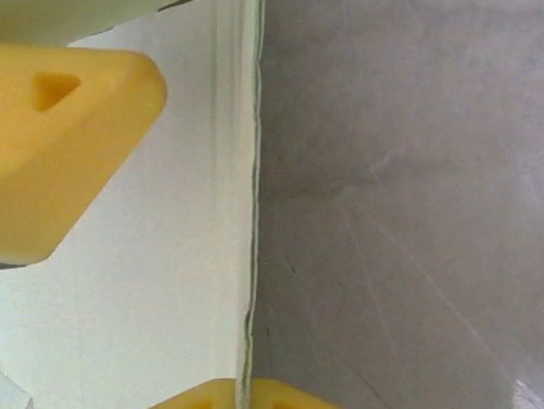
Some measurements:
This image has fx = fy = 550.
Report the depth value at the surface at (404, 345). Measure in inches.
Around 4.6 inches.

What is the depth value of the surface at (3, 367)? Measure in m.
Around 0.261 meters.

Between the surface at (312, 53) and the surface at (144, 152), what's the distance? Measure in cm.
Around 6.1 centimeters.

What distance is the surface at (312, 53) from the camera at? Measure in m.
Around 0.117 meters.

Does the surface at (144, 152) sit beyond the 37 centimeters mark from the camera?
Nope.

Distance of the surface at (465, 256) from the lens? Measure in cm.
Around 10.4 centimeters.

